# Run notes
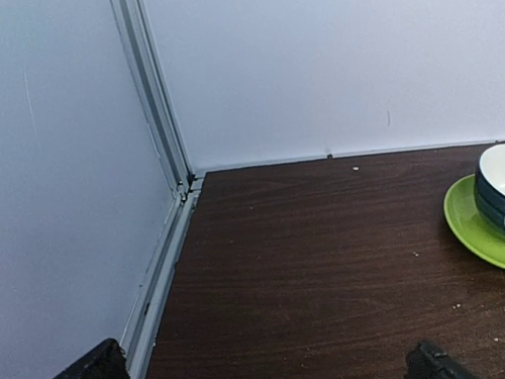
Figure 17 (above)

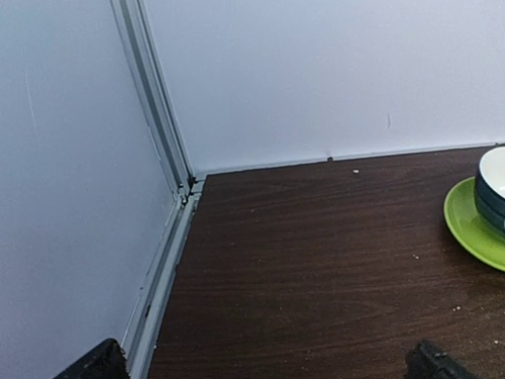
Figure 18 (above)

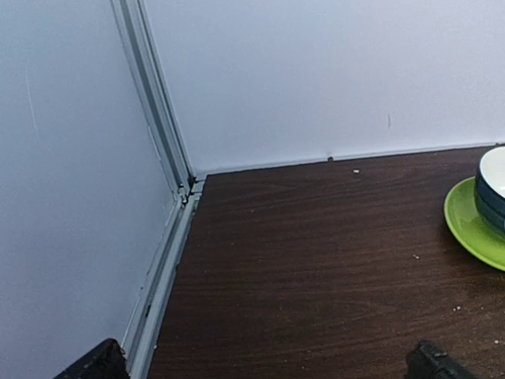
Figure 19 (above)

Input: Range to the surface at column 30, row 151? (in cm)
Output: About 21.8 centimetres
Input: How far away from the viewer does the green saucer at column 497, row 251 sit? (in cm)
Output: About 25.4 centimetres
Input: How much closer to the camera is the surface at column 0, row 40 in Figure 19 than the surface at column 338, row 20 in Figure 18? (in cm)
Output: 19.5 centimetres
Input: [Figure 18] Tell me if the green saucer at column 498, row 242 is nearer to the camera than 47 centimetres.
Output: Yes
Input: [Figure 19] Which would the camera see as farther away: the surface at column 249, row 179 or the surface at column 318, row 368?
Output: The surface at column 249, row 179
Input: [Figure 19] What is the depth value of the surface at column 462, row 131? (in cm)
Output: About 43.8 centimetres
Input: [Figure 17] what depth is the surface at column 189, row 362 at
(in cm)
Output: About 24.3 centimetres
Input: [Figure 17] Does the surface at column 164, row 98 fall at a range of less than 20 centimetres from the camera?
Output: No
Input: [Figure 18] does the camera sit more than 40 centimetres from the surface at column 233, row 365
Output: No
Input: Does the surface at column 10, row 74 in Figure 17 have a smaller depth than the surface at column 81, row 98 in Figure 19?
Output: Yes
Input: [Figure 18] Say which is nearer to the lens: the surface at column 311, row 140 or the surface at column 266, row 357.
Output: The surface at column 266, row 357
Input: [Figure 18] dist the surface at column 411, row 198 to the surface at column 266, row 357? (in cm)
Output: About 23.9 centimetres
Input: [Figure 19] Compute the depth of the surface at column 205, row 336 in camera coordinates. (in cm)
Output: About 26.4 centimetres
